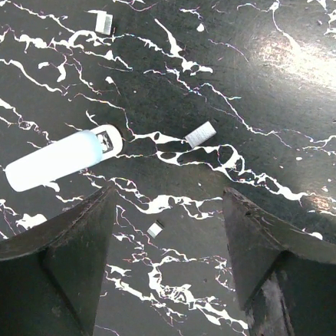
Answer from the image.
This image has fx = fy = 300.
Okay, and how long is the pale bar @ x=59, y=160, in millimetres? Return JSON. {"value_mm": 108}
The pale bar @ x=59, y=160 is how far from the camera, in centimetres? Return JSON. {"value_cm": 23.5}
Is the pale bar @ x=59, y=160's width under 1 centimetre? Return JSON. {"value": false}
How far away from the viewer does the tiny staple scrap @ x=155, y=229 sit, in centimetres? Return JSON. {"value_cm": 28.5}
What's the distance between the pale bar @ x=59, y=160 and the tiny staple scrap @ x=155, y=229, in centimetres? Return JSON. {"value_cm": 11.1}
